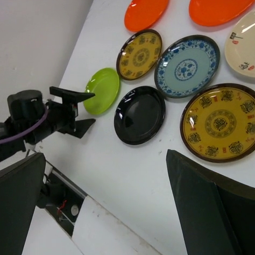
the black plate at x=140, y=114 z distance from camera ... 21 inches
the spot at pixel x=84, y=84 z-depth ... 28 inches
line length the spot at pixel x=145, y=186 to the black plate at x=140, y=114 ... 7 inches
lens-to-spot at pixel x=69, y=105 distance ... 21 inches
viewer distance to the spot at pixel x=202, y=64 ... 18 inches
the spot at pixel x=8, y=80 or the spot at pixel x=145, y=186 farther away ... the spot at pixel x=8, y=80
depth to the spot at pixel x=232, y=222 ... 3 inches
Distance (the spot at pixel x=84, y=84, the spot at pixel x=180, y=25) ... 14 inches
